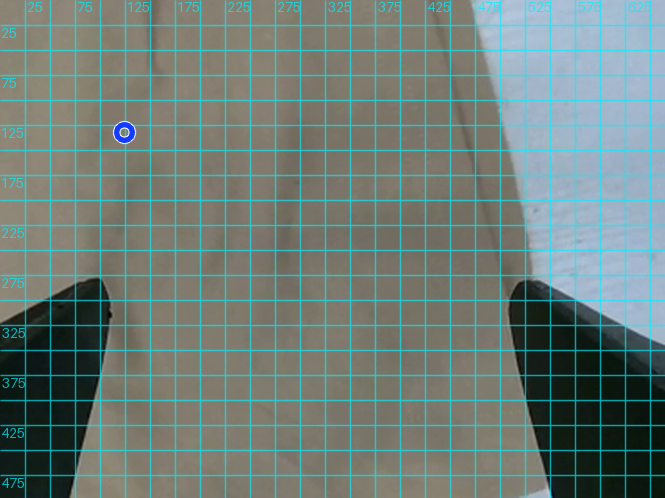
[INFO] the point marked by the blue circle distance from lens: 10.1 in
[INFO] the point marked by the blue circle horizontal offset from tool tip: 2.7 in to the left
